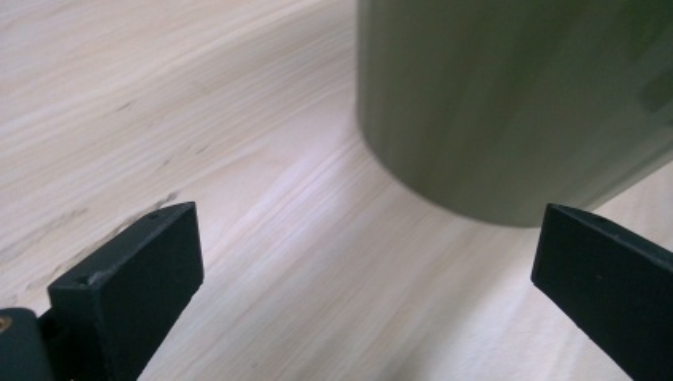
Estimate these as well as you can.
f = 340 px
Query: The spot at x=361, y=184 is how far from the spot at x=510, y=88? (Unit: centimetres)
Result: About 9.1 centimetres.
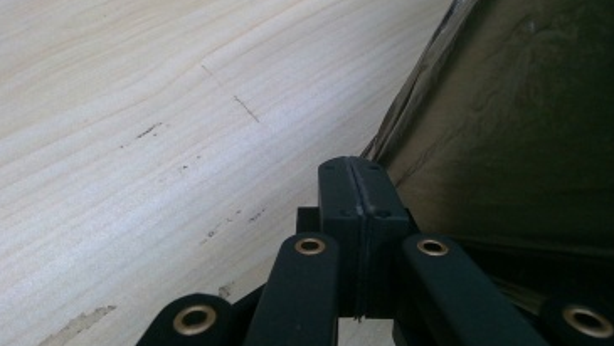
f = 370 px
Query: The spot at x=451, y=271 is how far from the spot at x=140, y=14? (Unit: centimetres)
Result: About 20.9 centimetres.
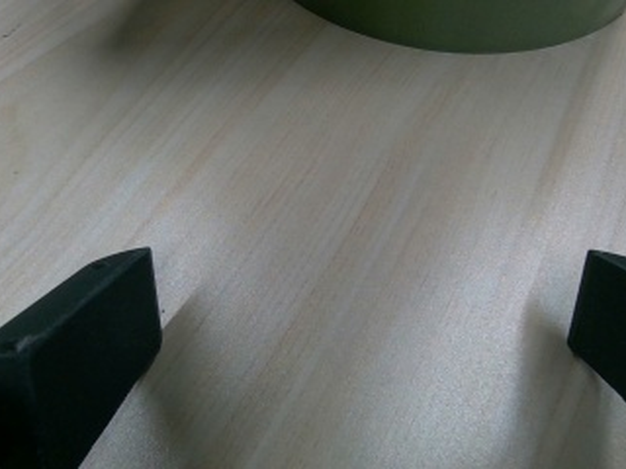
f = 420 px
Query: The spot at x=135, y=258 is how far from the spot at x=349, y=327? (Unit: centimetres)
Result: About 4.8 centimetres.
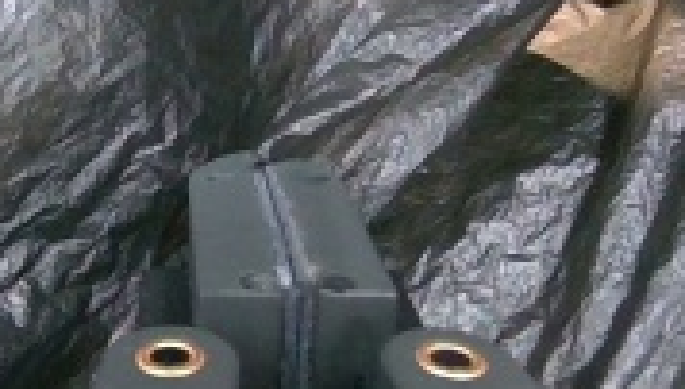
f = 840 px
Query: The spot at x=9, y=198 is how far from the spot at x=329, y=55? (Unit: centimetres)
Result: About 6.3 centimetres.
